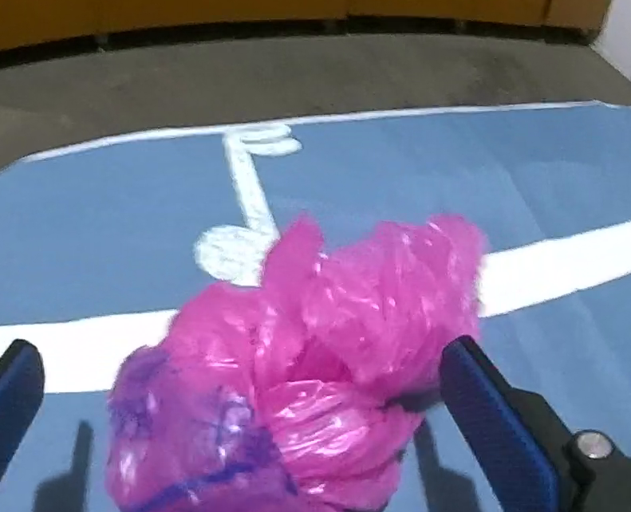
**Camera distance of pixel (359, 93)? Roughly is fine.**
1205 millimetres.

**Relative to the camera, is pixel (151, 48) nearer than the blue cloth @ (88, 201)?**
No.

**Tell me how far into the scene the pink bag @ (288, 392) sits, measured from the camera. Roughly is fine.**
104 millimetres.

